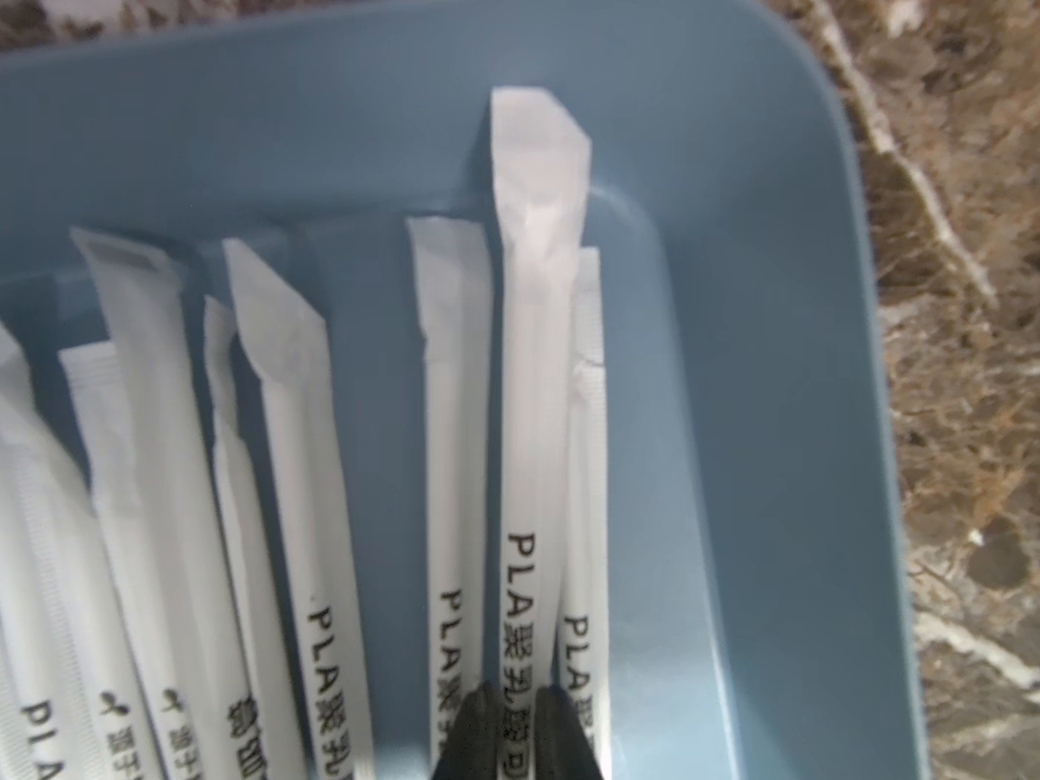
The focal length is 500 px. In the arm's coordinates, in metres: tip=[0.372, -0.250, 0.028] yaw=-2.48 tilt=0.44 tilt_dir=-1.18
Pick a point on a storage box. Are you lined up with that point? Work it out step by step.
Storage box: at (287, 130)
Spot straight below the gripper: (508, 708)
Error right in the image ≈ -0.034 m
Error up in the image ≈ 0.091 m
Image right, in the arm's axes = (cos(yaw), sin(yaw)) = (cos(-2.48), sin(-2.48)) = (-0.789, -0.614)
Image up, in the arm's axes = (-sin(yaw), cos(yaw)) = (0.614, -0.789)
Move = error right * image right + error up * image up = -0.034 * (-0.789, -0.614) + 0.091 * (0.614, -0.789) = (0.083, -0.051) m
Goal = tip + move = (0.372, -0.250) + (0.083, -0.051) = (0.455, -0.301) m
Length of the move = sqrt(0.083^2 + (-0.051)^2) = 0.097 m
Lined up (within 0.02 m)? 0.097 >= 0.02, so no
